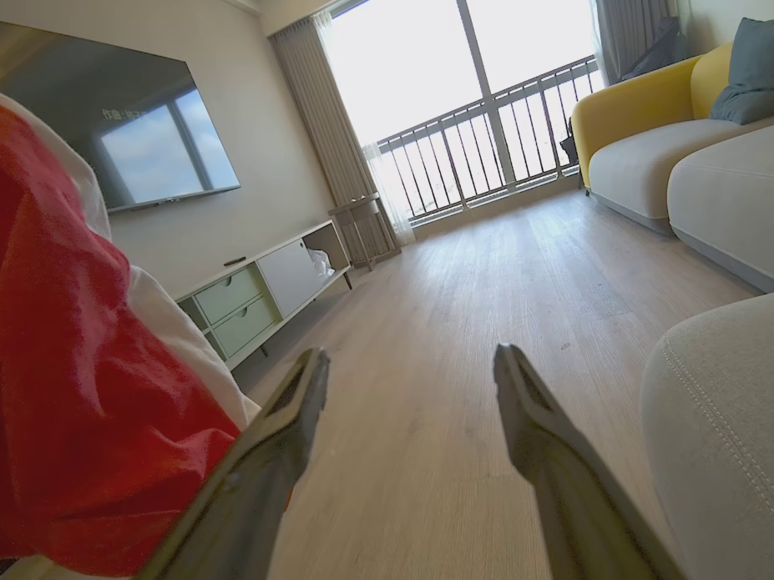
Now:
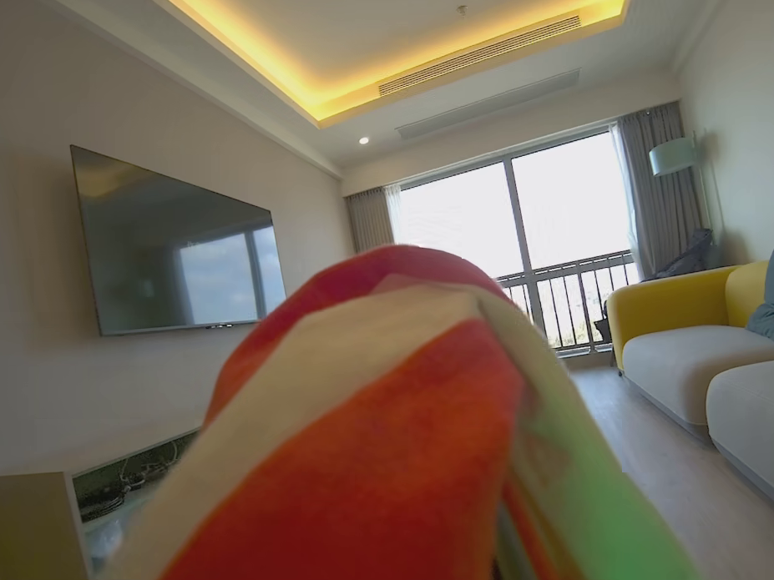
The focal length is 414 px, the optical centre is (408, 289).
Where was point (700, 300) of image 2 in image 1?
[665, 98]
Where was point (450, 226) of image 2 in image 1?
[401, 58]
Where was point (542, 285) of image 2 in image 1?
[503, 112]
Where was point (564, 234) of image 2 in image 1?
[521, 42]
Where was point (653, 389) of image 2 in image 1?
[617, 196]
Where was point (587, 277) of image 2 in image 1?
[550, 94]
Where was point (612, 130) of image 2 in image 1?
out of view
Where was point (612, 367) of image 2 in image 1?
[580, 189]
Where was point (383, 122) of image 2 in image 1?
out of view
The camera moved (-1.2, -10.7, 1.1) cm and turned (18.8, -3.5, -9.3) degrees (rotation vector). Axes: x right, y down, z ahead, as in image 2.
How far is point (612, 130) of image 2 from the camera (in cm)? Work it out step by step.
Match in image 1: out of view, so can't triangulate
Depth: about 310.8 cm
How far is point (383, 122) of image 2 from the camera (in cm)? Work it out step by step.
Match in image 1: out of view, so can't triangulate
Depth: about 315.4 cm
